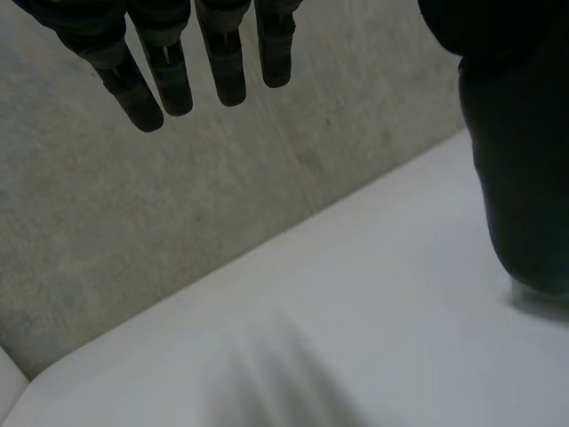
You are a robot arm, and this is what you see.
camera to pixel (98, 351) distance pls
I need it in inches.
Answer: Estimated at 20.8 in.
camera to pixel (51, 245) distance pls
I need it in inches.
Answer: Estimated at 22.0 in.
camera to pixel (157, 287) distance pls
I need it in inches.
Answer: Estimated at 24.3 in.
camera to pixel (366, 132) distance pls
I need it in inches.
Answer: Estimated at 28.4 in.
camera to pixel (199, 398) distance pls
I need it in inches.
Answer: Estimated at 12.3 in.
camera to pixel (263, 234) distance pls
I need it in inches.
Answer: Estimated at 26.4 in.
